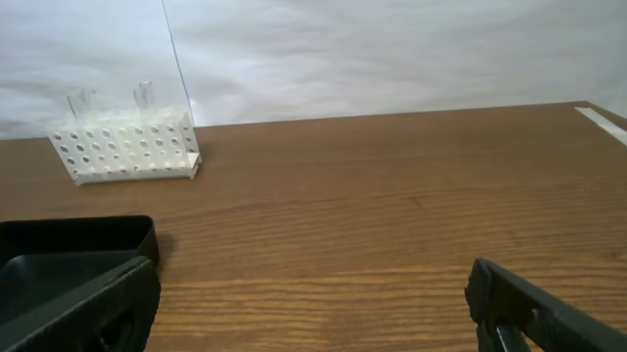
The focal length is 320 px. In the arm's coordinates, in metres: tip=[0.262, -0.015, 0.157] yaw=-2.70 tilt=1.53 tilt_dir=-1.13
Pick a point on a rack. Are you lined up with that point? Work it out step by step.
Rack: at (124, 145)
Going straight down, the gripper lands: below the image
Error right in the image ≈ -0.274 m
Error up in the image ≈ 0.332 m
Image right, in the arm's axes = (cos(yaw), sin(yaw)) = (cos(-2.70), sin(-2.70)) = (-0.904, -0.427)
Image up, in the arm's axes = (-sin(yaw), cos(yaw)) = (0.427, -0.904)
Move = error right × image right + error up × image up = -0.274 × (-0.904, -0.427) + 0.332 × (0.427, -0.904) = (0.389, -0.183) m
New position = tip + move = (0.262, -0.015) + (0.389, -0.183) = (0.651, -0.198) m
Length of the move = √(0.389² + (-0.183)²) = 0.430 m
Lined up (within 0.02 m)? 0.430 ≥ 0.02, so no
